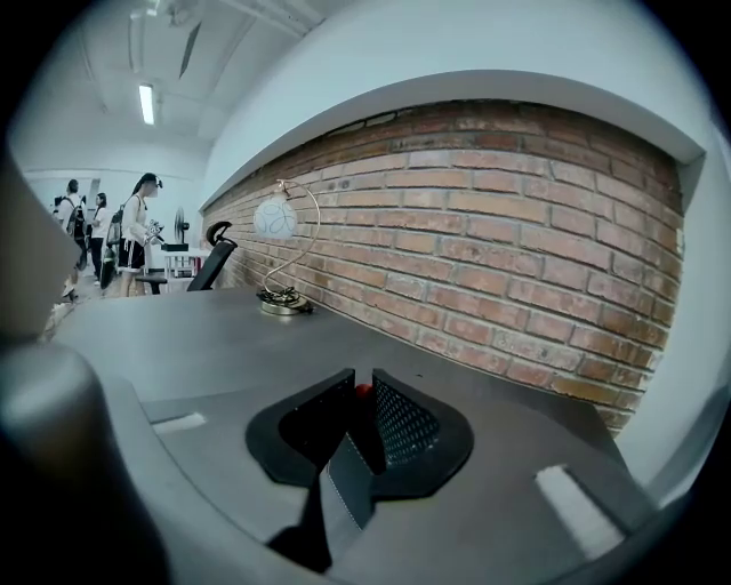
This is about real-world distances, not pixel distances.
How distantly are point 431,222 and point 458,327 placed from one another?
26.5 cm

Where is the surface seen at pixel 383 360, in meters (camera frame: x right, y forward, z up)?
(0.037, 0.358, -0.161)

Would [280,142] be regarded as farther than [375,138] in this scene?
Yes

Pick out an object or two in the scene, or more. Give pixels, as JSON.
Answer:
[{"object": "red-tipped pen", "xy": [362, 392]}]

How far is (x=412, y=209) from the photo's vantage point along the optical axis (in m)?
0.42

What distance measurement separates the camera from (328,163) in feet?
1.91

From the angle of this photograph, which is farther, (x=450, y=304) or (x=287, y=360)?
(x=450, y=304)

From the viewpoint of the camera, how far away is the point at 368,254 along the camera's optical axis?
0.51 meters

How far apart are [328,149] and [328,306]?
24.85 inches

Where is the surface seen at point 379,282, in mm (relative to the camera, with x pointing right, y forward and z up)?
(39, 491, 12)

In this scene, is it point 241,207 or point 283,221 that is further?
point 241,207

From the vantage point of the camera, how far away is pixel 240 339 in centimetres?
32.3

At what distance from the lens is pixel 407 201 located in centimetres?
42.8

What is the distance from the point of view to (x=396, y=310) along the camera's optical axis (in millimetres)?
465

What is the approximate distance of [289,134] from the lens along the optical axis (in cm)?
53.4

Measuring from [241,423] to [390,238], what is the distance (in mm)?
492

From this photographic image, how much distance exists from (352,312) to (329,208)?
0.38 m

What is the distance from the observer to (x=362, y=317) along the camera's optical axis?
530 mm
